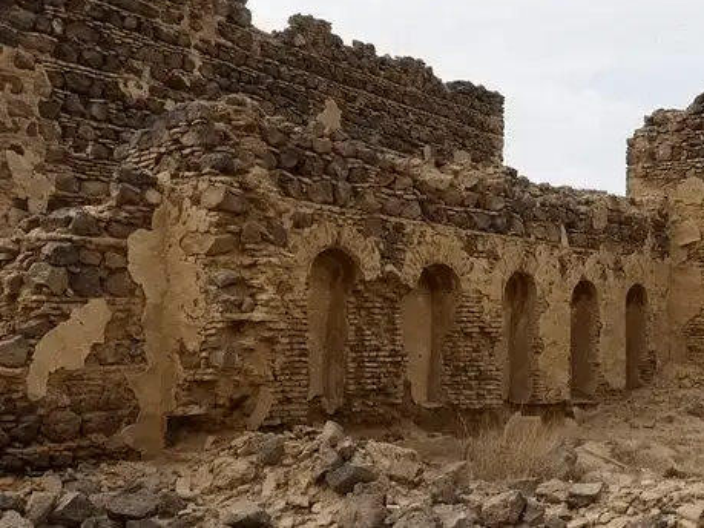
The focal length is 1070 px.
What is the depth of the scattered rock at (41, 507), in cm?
675.8
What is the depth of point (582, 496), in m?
7.750
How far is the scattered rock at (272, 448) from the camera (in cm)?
789.1
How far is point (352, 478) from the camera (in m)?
7.496
